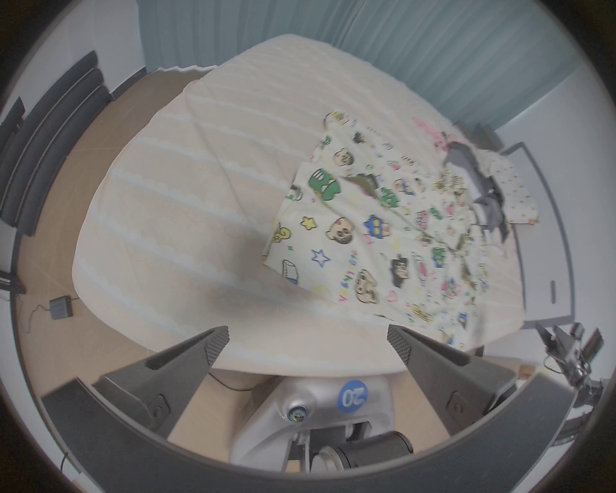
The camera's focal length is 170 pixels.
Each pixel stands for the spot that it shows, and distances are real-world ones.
distance from the spot at x=298, y=216 to the spot at x=353, y=206 is roughly 9.1cm
From the lens, the spot at x=413, y=256 is about 28.0cm away.
The spot at x=223, y=270 appears at a camera distance of 18.6cm.
Straight-line distance, the spot at x=413, y=256 to the spot at x=334, y=150: 25.1cm.
Of the spot at x=282, y=300 and the spot at x=298, y=216, the one sitting further away is the spot at x=298, y=216.
The distance between the lens and the spot at x=252, y=175 is 23.2cm.
The spot at x=252, y=175 and the spot at x=282, y=300 sit about 18.2cm from each other.
